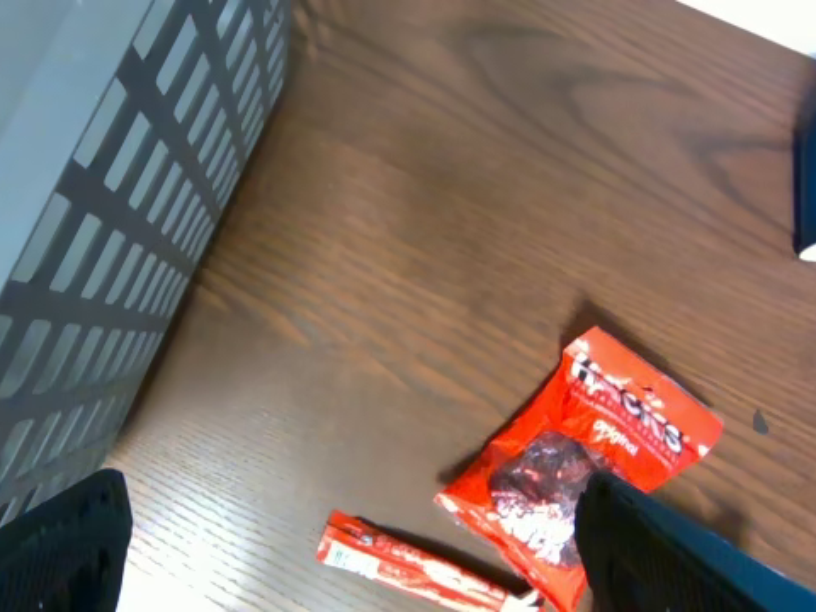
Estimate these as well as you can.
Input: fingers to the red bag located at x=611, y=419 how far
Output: 306 millimeters.
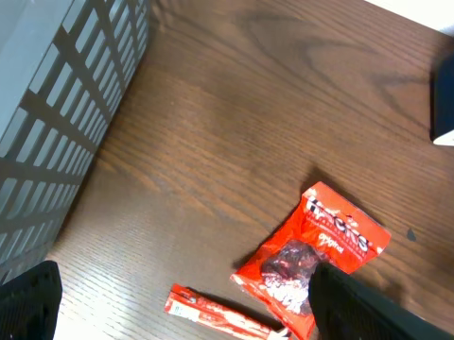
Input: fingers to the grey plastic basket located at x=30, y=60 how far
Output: 101 millimeters.
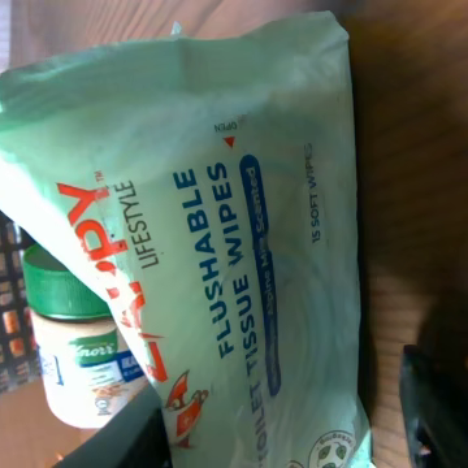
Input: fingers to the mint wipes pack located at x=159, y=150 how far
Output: 59 millimeters.
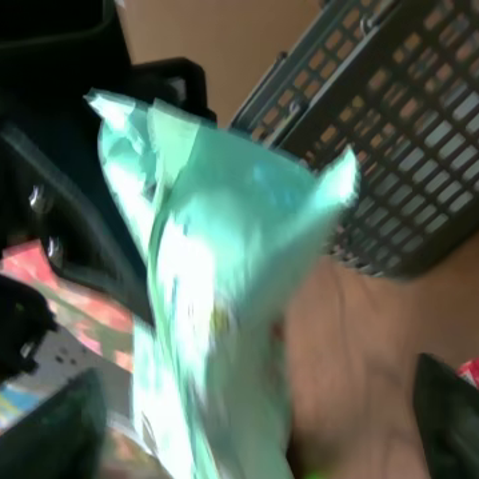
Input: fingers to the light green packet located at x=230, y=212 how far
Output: 43 millimeters.
